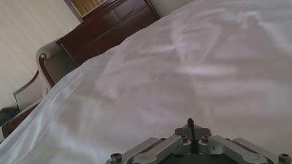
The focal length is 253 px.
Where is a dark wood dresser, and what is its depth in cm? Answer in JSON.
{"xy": [115, 27], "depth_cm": 287.1}
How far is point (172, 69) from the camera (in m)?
0.508
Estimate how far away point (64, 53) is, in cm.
303.5
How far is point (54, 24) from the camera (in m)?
3.239
